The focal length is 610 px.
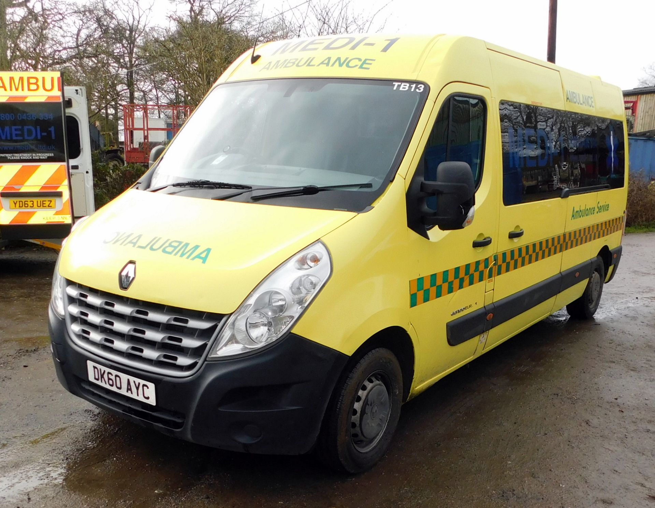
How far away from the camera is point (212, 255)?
280 cm

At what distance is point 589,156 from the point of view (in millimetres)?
5742

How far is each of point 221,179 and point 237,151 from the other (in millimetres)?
273

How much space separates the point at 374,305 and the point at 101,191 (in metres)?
8.12

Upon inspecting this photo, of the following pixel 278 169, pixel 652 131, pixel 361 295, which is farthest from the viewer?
pixel 652 131

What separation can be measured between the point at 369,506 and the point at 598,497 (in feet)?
4.02

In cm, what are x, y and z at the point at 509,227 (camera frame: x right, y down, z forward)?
(124, -18, 417)

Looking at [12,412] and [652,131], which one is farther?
[652,131]

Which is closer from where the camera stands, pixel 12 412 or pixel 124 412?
pixel 124 412

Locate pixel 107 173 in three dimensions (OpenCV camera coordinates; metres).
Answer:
(-3.66, -1.35, 10.23)

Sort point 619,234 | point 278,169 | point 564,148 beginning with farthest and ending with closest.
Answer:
1. point 619,234
2. point 564,148
3. point 278,169

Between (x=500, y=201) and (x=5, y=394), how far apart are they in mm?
3526

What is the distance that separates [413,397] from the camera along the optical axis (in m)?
4.02

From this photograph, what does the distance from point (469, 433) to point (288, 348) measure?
5.70 ft

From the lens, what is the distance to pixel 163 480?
308 cm

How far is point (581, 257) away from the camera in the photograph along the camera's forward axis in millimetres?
5719

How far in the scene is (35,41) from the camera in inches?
698

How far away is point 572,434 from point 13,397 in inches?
143

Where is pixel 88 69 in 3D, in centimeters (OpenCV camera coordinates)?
(-803, -619, 2059)

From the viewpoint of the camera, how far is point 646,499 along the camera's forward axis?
318 centimetres

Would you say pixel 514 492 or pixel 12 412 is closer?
pixel 514 492

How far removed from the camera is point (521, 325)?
4.80m

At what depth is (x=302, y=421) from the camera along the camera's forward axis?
277 cm
